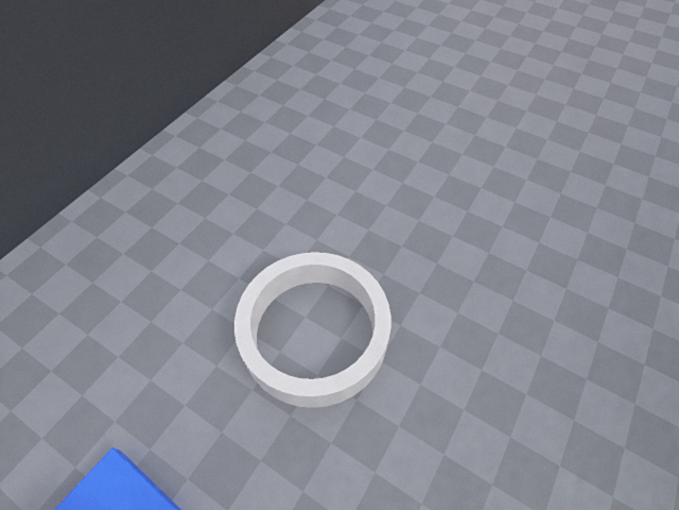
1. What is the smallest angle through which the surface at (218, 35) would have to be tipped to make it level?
about 90°
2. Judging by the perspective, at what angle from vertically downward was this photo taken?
about 33°
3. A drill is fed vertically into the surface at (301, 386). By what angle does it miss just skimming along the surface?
about 90°
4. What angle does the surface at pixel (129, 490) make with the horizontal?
about 0°
